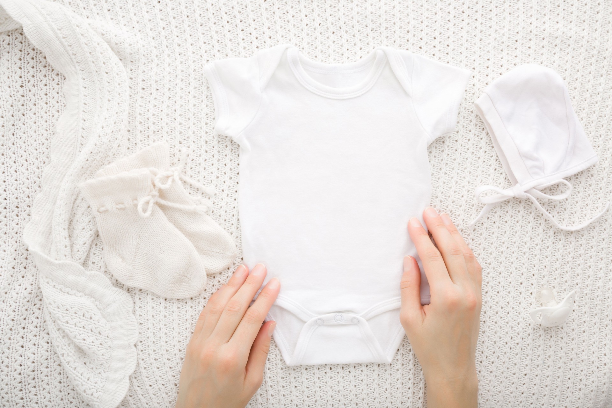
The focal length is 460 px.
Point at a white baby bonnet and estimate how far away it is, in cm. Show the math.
Pixel: (533, 137)
Edge pixels: (520, 66), (555, 225)
Span in pixels = sqrt((555 - 520)^2 + (225 - 66)^2) = 163 px
Actual span ≈ 18.2 cm
Distance = focal length * actual span / span in pixels = 460 * 18.2 / 163 = 51.4 cm
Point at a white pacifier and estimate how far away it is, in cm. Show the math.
Pixel: (552, 308)
Edge pixels: (532, 320), (575, 295)
Span in pixels = sqrt((575 - 532)^2 + (320 - 295)^2) = 50 px
Actual span ≈ 5.5 cm
Distance = focal length * actual span / span in pixels = 460 * 5.5 / 50 = 50.6 cm
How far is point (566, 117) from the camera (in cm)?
51.0
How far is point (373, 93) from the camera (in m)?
0.494
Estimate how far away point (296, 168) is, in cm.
49.1
